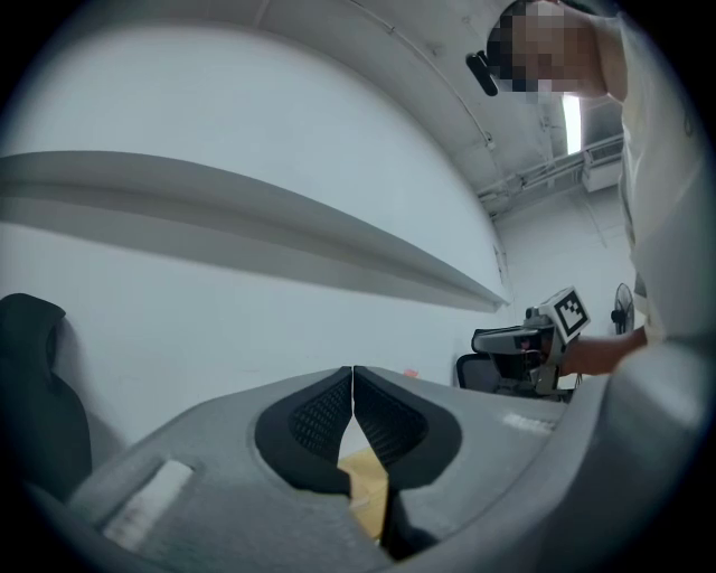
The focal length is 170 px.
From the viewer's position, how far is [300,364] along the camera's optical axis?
43.0 cm

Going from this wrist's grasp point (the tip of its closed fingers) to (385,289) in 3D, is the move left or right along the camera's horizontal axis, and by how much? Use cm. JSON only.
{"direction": "right", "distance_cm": 11.3}

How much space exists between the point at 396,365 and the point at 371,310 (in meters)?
0.260

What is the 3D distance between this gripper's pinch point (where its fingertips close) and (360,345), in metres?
0.474

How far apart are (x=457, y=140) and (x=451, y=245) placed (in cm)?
170.3

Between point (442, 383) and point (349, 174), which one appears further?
point (442, 383)

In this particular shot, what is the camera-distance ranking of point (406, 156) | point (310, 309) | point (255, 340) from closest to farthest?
point (255, 340), point (310, 309), point (406, 156)

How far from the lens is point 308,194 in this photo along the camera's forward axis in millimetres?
350

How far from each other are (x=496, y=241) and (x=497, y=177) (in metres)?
1.001

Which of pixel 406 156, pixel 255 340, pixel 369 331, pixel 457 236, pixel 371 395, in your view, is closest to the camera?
pixel 371 395

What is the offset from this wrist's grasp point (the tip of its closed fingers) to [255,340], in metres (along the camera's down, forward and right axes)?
(0.090, 0.265, -0.257)

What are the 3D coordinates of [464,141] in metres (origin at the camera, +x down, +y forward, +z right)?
(-1.649, 1.403, 1.269)

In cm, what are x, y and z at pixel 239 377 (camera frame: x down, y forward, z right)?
(23.1, 33.4, -28.2)

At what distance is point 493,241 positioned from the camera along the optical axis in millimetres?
2088

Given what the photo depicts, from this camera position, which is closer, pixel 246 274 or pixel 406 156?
pixel 246 274

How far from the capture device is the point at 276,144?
1.057 feet

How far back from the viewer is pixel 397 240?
1.753 ft

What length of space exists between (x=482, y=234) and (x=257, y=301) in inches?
83.32

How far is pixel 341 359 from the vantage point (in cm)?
50.6

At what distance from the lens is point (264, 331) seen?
39.3 cm

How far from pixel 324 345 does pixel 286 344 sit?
0.114 meters

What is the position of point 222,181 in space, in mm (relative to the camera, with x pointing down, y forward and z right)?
(-218, 272, -285)

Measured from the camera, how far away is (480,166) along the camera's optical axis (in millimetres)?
1676

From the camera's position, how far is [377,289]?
647 millimetres

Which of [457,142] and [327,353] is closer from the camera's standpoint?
[327,353]

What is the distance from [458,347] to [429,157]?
1.393 meters

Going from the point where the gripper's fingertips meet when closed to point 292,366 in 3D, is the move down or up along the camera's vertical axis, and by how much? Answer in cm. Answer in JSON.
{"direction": "down", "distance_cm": 17.3}
